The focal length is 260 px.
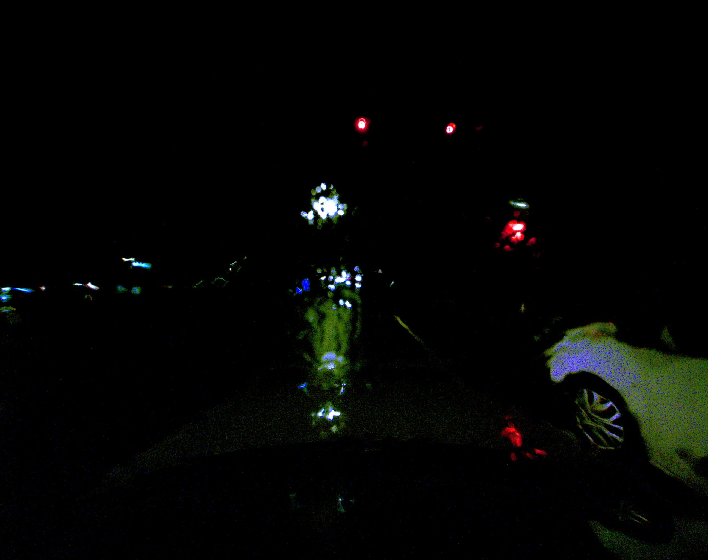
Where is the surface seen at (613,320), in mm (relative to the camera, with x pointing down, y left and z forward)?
(349, -2127, 2218)

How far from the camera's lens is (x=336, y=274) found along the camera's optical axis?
28.6 meters

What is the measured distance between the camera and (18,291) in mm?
32512

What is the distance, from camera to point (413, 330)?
7.78 m

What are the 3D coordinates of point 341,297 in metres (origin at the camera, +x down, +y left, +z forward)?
(2.02, 1.84, 28.41)

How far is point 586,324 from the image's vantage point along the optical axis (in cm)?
245

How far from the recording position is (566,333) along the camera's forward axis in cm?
247

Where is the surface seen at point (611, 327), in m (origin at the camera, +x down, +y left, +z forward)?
(0.40, -2.09, 2.18)

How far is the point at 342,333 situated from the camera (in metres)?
7.58

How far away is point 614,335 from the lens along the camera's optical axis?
85.0 inches

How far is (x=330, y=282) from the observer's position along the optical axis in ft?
93.4

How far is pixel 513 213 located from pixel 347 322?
22.6ft

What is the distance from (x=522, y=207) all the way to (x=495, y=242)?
10987 mm

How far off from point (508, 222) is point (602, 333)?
8343 millimetres

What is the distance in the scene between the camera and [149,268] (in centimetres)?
1867
